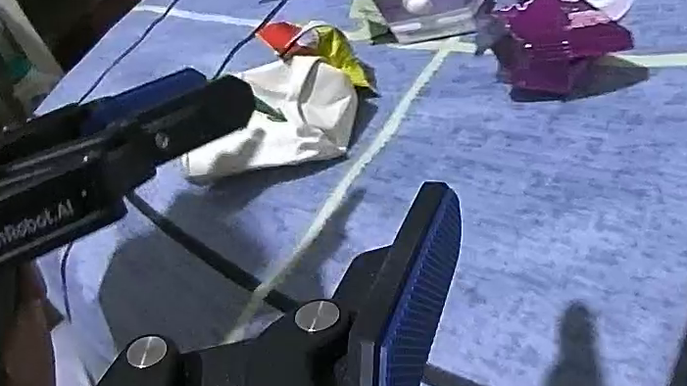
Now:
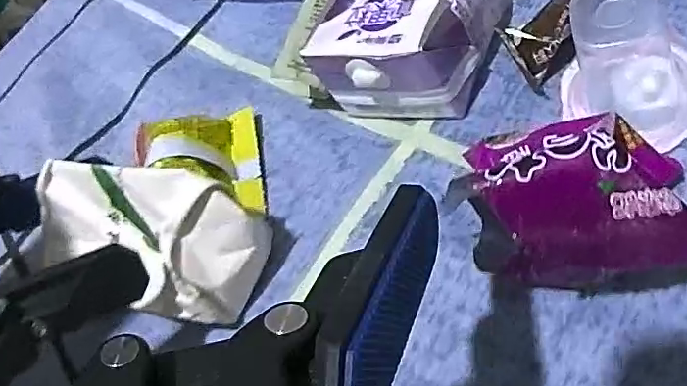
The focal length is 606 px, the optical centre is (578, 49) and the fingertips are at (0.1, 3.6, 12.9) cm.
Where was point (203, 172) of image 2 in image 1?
[309, 55]
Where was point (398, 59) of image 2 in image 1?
out of view
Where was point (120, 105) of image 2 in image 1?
[208, 75]
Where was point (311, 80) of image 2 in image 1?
[376, 18]
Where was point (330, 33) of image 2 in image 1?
out of view
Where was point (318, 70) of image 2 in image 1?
[383, 7]
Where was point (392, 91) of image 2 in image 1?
[433, 14]
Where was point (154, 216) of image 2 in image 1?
[274, 97]
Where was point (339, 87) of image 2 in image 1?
[397, 19]
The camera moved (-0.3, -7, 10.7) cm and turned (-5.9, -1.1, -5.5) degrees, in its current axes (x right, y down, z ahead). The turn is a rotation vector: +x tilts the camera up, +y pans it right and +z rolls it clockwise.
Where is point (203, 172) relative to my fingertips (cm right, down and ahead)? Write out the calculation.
Match in image 1: (309, 55)
Lens distortion: too large to triangulate
Depth by eye: about 17.1 cm
Right of the camera: about -12.5 cm
Down from the camera: about 4.1 cm
Offset = (right, down, depth) - fingertips = (-12.5, 4.1, 17.1) - (0.1, 3.6, 12.9) = (-12.6, 0.5, 4.2) cm
Would closing now pinch that exact spot? no
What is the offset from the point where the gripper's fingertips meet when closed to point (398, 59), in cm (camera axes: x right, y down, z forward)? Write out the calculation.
Match in image 1: out of view, so can't triangulate
Depth by eye: about 18.0 cm
Right of the camera: about -5.5 cm
Down from the camera: about 0.3 cm
Offset = (right, down, depth) - fingertips = (-5.5, 0.3, 18.0) - (0.1, 3.6, 12.9) = (-5.6, -3.3, 5.1) cm
Would closing now pinch that exact spot? no
